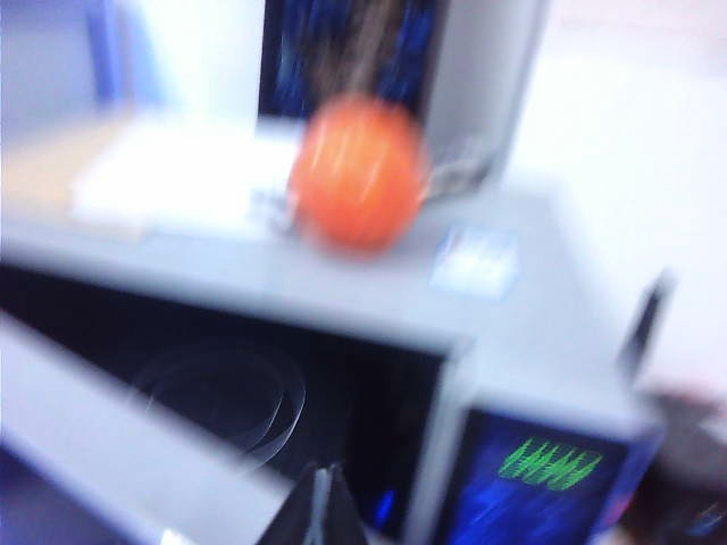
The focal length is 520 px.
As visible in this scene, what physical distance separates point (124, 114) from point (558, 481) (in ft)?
1.550

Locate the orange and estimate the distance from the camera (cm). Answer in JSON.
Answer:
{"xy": [356, 170], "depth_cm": 26.3}

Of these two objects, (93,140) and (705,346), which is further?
(705,346)

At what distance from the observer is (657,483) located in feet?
1.472

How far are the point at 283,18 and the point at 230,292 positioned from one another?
1.675ft

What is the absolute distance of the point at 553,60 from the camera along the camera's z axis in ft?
1.788

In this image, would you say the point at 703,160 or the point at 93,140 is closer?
the point at 93,140

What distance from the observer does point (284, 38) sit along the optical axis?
25.80 inches

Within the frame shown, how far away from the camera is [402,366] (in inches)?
9.75

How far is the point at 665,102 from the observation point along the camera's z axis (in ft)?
1.776

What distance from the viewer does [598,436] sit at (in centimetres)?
21.4

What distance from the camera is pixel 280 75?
660 millimetres

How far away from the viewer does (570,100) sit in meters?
0.558

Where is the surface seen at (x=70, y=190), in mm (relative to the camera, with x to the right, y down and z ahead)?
(-187, -50, 324)

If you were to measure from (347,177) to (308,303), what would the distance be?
67 mm

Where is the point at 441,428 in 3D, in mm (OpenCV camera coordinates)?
(32, 70, 231)

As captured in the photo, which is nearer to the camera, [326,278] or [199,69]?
[326,278]

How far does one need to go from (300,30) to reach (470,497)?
1.944ft
